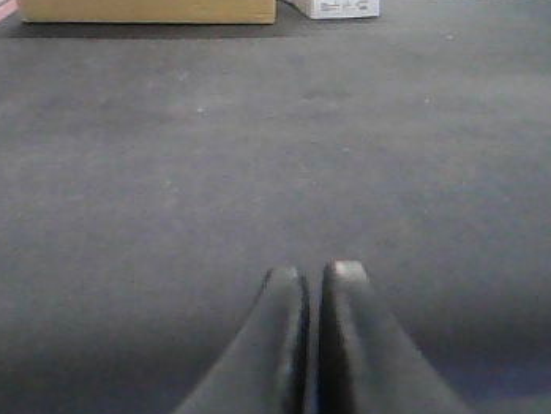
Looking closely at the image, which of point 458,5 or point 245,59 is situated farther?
point 458,5

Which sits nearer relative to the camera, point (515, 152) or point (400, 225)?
point (400, 225)

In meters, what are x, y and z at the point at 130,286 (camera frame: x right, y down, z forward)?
(-0.099, 0.054, 0.554)

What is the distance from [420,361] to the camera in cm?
8.9

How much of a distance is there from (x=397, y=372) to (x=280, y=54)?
1.134 meters

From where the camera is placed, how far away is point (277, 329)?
96 mm

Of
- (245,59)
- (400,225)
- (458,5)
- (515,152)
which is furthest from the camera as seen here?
(458,5)

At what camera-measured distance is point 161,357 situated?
0.514m

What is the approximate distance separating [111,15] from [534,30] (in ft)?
2.506

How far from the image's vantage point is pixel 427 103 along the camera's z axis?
0.934 meters

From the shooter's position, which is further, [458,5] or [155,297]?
[458,5]

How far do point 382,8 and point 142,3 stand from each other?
0.505 meters

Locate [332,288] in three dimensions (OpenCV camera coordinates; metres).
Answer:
(0.008, 0.011, 0.107)

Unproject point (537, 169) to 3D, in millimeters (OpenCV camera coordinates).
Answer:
(250, -35, 730)

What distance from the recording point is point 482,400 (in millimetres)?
550

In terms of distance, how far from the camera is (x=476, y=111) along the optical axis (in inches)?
35.63

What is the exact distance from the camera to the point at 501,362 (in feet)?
1.744

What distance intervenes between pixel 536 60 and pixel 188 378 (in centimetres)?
83.9

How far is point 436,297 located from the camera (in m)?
0.542

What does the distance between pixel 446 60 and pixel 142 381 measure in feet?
2.584

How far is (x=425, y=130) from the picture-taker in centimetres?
84.2

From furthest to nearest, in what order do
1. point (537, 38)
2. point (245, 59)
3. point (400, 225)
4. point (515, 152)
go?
point (537, 38) > point (245, 59) > point (515, 152) > point (400, 225)

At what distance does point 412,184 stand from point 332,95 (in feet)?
0.957
